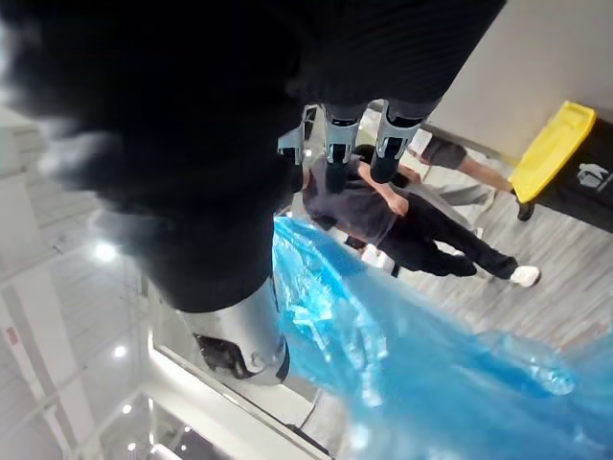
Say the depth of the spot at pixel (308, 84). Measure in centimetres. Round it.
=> 6cm
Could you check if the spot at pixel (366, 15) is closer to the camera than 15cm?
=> yes
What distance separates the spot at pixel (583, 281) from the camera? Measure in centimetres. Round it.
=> 111cm
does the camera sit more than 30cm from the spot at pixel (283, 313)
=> no
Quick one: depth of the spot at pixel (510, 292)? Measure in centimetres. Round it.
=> 155cm
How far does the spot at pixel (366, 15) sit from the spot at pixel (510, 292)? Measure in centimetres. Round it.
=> 190cm
